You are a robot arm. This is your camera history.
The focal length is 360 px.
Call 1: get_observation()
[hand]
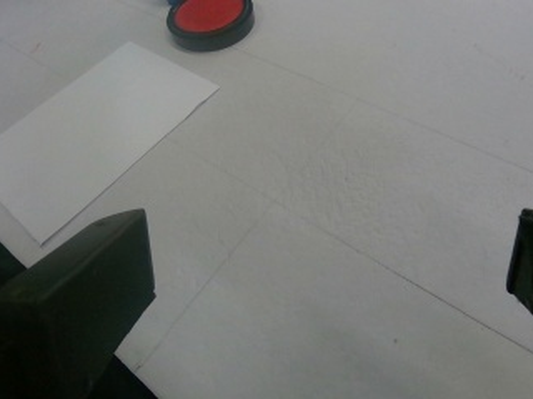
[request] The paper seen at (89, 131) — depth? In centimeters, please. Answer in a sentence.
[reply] Looking through the camera, the paper seen at (89, 131) is about 25.6cm away.
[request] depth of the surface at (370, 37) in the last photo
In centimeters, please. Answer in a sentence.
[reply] The depth at the surface at (370, 37) in the last photo is 26.3cm.
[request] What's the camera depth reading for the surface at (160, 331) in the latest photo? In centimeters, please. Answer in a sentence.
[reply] The depth at the surface at (160, 331) in the latest photo is 17.9cm.
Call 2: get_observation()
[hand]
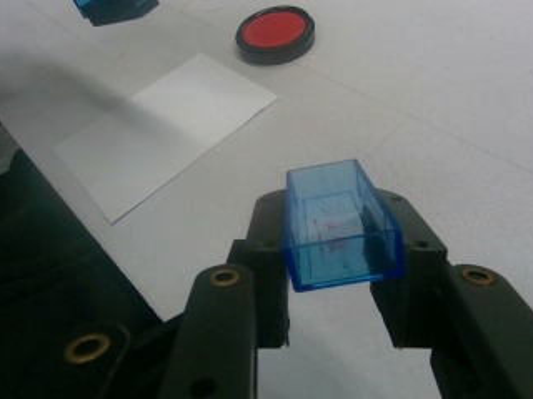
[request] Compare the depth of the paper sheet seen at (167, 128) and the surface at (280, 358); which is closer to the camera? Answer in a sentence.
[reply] Comparing the paper sheet seen at (167, 128) and the surface at (280, 358), the smaller distance from the camera belongs to the surface at (280, 358).
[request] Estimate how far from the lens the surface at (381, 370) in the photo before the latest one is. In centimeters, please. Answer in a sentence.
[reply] The depth of the surface at (381, 370) in the photo before the latest one is 15.3cm.
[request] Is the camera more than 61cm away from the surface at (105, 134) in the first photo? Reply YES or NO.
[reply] NO
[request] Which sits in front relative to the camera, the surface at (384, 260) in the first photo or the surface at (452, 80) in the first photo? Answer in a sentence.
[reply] Between the surface at (384, 260) in the first photo and the surface at (452, 80) in the first photo, the one closer to the camera is the surface at (384, 260) in the first photo.
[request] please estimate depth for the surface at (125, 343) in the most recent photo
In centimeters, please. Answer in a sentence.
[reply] The surface at (125, 343) in the most recent photo lies at roughly 6.0cm from the camera.
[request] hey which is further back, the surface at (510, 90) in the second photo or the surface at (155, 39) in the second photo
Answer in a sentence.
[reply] Of the pair the surface at (510, 90) in the second photo and the surface at (155, 39) in the second photo, the one farther out is the surface at (155, 39) in the second photo.
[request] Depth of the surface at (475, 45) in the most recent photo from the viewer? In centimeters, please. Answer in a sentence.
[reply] The range from the camera to the surface at (475, 45) in the most recent photo is 26.8cm.
